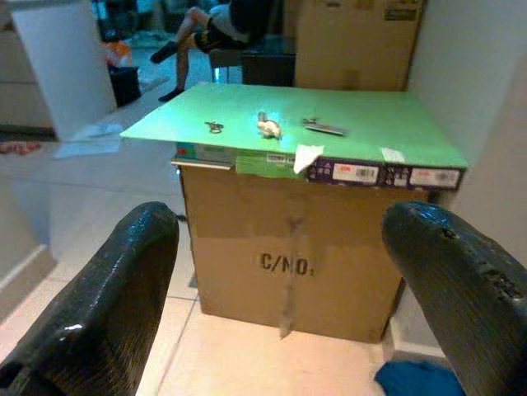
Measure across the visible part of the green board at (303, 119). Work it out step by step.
Actual size ≈ 61.9 cm
Endpoints: (160, 106), (443, 132)
Size in pixels = √((443 − 160)² + (132 − 106)²) = 284 px
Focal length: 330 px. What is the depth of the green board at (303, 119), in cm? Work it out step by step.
Depth = focal length × actual size ÷ size in pixels = 330 × 61.9 ÷ 284 = 71.9 cm
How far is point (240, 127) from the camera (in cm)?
67.0
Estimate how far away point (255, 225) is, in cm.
73.0
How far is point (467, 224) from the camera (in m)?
0.08
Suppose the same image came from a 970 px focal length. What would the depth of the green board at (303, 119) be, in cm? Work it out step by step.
Depth = focal length × actual size ÷ size in pixels = 970 × 61.9 ÷ 284 = 211.4 cm
